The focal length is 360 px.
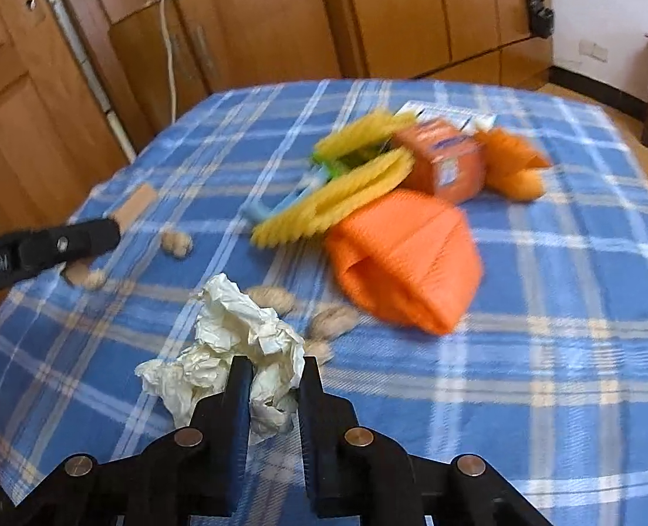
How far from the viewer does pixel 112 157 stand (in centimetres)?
77.1

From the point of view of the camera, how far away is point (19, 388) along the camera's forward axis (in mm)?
182

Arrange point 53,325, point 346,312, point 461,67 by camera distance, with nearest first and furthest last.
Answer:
point 346,312, point 53,325, point 461,67

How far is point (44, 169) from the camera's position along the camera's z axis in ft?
2.293

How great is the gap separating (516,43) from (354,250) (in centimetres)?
168.4

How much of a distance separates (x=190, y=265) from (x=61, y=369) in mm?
120

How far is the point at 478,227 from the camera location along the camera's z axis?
0.716 feet

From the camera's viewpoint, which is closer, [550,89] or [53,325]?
[53,325]

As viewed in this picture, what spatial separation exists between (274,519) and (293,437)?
39 millimetres

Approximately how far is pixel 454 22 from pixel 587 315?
117.2cm

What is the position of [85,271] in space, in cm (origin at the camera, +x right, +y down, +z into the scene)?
(-11.8, 0.4, 15.2)

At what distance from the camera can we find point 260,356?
108mm

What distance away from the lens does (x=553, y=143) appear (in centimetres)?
27.4

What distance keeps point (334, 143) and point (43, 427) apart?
0.911ft

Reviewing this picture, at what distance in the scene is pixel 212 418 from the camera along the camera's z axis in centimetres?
7.8

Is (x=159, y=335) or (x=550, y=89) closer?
(x=159, y=335)

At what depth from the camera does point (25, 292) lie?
0.838 ft

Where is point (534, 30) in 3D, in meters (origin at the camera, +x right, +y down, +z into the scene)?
(1.049, -1.100, 1.253)

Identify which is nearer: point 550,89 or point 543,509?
point 543,509

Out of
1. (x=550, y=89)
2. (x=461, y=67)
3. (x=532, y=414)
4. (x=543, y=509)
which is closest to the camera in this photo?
(x=543, y=509)

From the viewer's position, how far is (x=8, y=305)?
9.83 inches

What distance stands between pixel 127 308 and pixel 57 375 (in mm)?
71

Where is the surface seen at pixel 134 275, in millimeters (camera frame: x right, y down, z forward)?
(-141, 9, 244)
